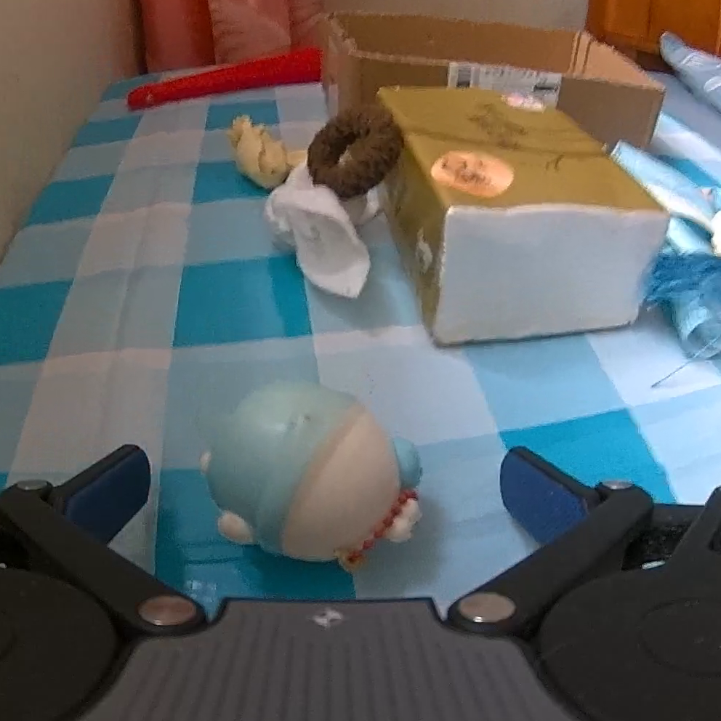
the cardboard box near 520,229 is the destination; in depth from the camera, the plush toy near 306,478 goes farther
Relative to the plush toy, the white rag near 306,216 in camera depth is farther.
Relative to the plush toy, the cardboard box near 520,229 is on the right in the image.
